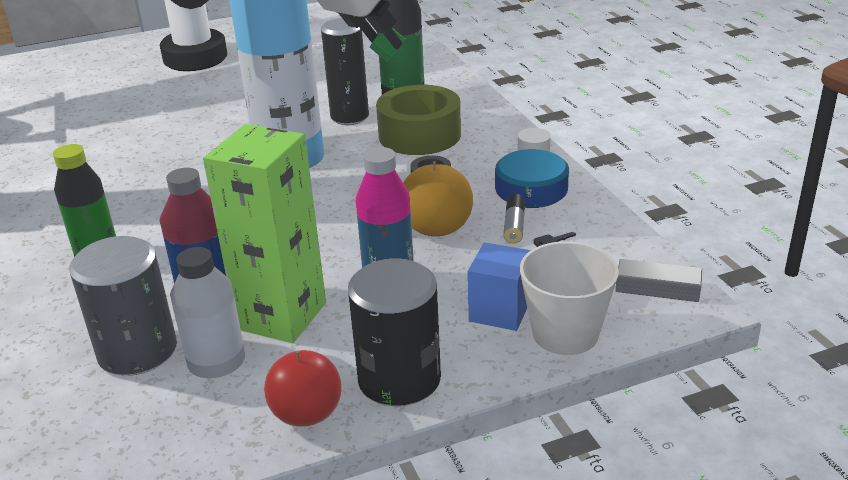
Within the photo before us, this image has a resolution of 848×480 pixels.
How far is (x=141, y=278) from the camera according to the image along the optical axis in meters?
0.810

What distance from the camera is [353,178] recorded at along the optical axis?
114.2cm

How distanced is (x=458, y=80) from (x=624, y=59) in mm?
1730

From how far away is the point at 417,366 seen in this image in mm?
783

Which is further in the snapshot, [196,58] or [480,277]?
[196,58]

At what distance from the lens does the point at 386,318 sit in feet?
2.458

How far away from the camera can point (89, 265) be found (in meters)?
0.813

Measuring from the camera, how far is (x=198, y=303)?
0.804m

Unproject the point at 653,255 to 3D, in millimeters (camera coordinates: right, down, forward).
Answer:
(241, 16, 979)

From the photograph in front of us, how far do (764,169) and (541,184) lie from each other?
1496 millimetres

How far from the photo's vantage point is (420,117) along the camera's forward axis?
1166mm

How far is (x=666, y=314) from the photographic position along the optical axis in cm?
89.7

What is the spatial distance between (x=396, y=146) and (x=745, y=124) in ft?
5.447

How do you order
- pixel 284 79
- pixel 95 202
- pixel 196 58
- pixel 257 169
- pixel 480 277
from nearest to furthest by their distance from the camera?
pixel 257 169
pixel 480 277
pixel 95 202
pixel 284 79
pixel 196 58

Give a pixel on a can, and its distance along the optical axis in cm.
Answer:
(532, 177), 105.6 cm

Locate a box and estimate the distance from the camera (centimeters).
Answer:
[267, 229], 81.6 centimeters

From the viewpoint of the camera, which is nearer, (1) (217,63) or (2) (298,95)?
(2) (298,95)

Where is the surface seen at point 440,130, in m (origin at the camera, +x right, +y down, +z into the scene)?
(0.021, -0.138, 1.174)

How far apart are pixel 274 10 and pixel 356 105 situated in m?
0.228
